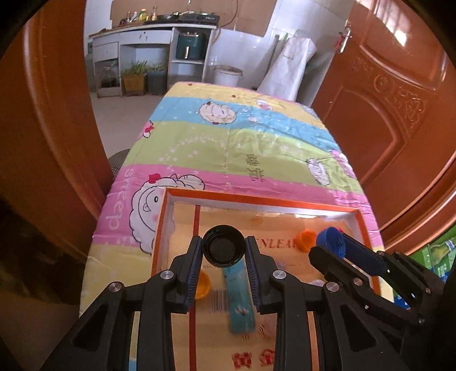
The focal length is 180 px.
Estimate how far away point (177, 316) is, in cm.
13.7
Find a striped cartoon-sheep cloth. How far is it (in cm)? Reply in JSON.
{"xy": [242, 142], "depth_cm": 31.4}
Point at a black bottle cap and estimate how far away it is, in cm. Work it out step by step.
Pixel: (224, 250)
Opposite edges: (222, 224), (225, 267)
Span in the image = √((225 − 222)² + (267 − 224)²) = 43 px
Real span ≈ 3.1 cm
Distance = focal length × real span / span in the image = 180 × 3.1 / 43 = 13.0 cm
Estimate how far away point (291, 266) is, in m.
0.190
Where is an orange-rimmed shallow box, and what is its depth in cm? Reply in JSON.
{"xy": [256, 200], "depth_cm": 20.7}
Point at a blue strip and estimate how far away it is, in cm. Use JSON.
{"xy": [239, 300], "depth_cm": 14.9}
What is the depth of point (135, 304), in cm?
6.2
